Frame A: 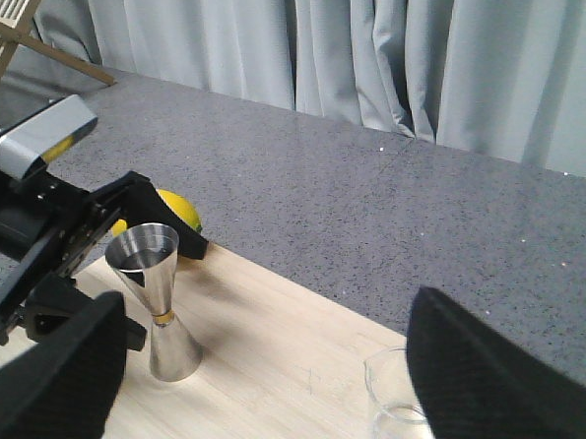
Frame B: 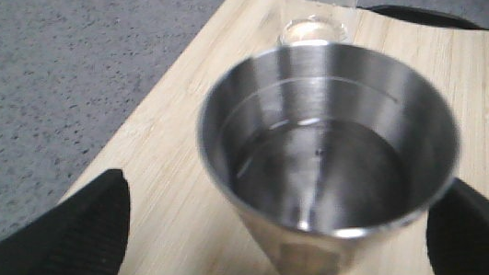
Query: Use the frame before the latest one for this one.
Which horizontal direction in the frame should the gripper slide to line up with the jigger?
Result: left
